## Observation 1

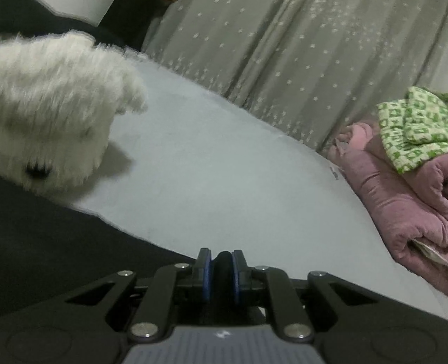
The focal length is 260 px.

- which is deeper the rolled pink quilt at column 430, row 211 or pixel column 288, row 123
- pixel column 288, row 123
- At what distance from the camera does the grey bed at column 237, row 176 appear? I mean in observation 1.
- about 0.382 m
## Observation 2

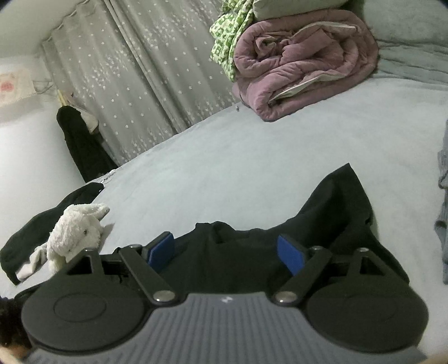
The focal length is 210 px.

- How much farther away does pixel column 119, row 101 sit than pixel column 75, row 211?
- about 1.525 m
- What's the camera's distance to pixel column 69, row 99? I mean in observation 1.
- about 0.140 m
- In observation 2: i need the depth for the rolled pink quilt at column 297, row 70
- about 0.498 m
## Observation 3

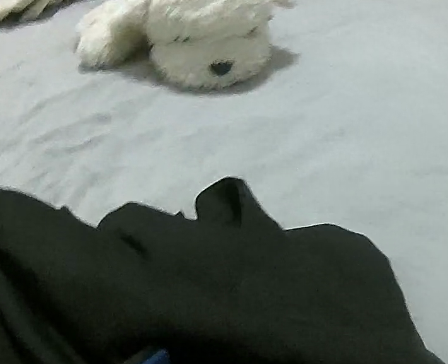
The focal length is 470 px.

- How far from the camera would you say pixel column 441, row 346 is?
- about 0.200 m
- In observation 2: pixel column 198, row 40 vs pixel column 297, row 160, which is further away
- pixel column 198, row 40
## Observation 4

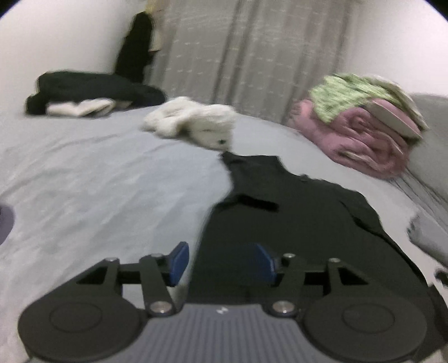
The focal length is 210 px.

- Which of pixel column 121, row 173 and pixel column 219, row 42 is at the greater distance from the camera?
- pixel column 219, row 42
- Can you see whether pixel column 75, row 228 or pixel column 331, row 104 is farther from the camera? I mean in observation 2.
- pixel column 331, row 104
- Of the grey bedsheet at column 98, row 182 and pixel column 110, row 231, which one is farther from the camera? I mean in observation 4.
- the grey bedsheet at column 98, row 182
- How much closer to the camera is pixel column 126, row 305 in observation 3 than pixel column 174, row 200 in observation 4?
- 0.119 m
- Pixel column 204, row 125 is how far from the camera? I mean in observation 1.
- about 0.532 m
